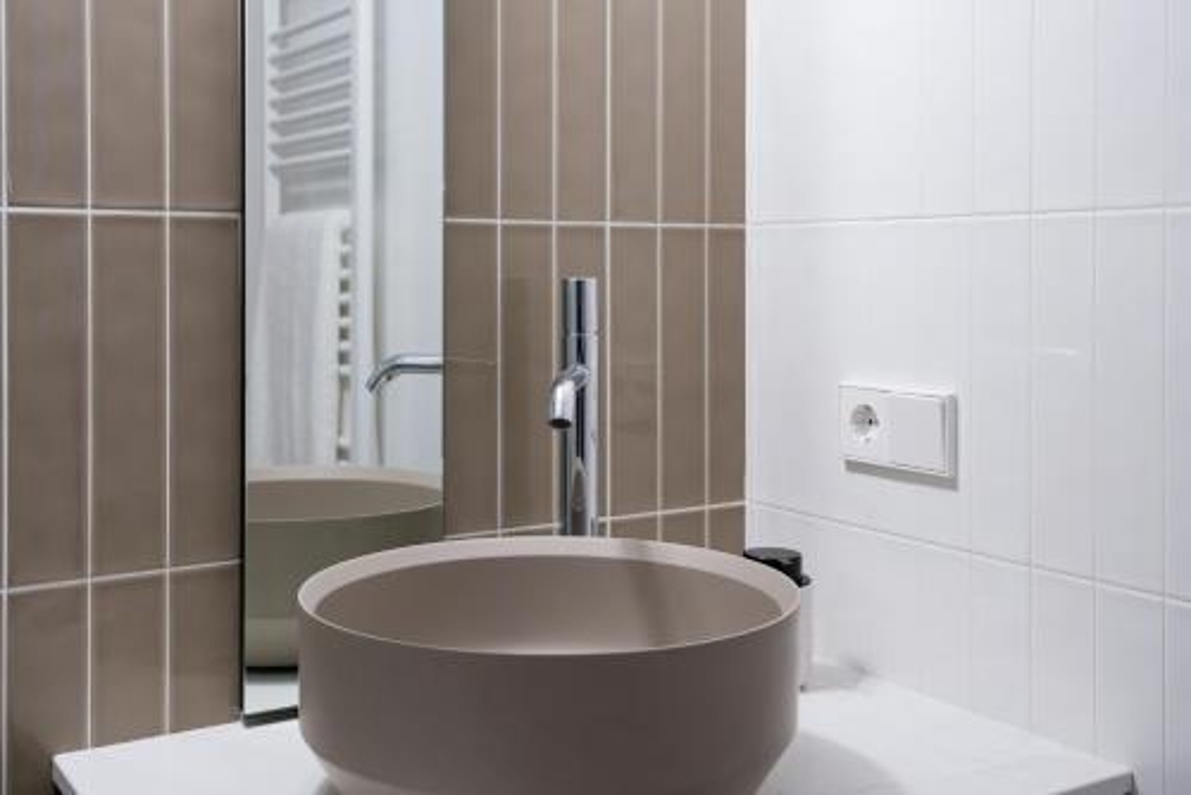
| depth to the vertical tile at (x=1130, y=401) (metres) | 1.67 |
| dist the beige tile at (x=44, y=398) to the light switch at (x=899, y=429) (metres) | 0.78 |
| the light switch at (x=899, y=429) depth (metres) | 1.88 |
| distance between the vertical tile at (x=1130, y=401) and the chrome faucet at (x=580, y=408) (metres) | 0.50 |
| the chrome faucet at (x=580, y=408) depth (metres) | 1.85 |
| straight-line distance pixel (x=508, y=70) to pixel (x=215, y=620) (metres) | 0.59 |
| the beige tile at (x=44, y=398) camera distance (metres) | 1.67 |
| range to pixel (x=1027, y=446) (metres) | 1.76 |
